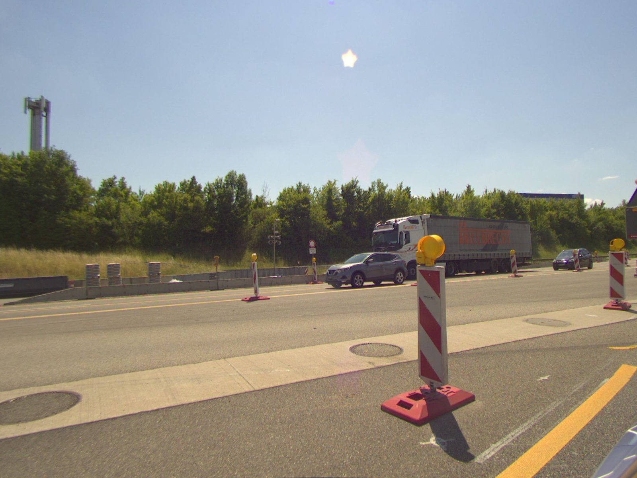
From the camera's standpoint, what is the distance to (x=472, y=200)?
6018 cm

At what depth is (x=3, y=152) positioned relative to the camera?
1802 inches

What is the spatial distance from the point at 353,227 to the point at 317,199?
6.48 metres

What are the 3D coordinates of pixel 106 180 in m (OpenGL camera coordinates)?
(-28.25, 7.55, -52.89)

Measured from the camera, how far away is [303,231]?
5259 centimetres

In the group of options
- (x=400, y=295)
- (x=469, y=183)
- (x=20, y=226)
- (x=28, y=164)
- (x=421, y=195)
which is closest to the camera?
(x=400, y=295)

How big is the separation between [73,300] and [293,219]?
4012 centimetres

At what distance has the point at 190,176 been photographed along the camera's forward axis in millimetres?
52265

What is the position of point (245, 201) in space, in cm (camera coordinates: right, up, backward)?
(-960, 472, -5215)

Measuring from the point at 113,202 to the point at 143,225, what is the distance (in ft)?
13.3

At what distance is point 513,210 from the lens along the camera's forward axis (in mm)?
64499

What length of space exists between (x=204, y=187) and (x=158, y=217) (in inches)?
271

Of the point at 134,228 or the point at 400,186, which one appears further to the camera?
the point at 400,186

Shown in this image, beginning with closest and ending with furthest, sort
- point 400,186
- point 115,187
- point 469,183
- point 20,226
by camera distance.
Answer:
point 20,226 < point 115,187 < point 400,186 < point 469,183

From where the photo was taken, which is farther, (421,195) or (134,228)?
(421,195)

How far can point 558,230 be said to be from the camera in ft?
250

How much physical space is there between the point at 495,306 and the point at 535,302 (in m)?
1.56

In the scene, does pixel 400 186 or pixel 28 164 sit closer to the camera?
pixel 28 164

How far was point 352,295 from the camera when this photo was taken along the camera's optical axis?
13.7m

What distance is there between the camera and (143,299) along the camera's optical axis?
15406 millimetres

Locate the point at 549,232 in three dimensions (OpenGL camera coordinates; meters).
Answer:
(41.88, 1.15, -71.07)

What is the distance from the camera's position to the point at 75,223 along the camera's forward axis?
140ft

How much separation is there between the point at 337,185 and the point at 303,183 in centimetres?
590
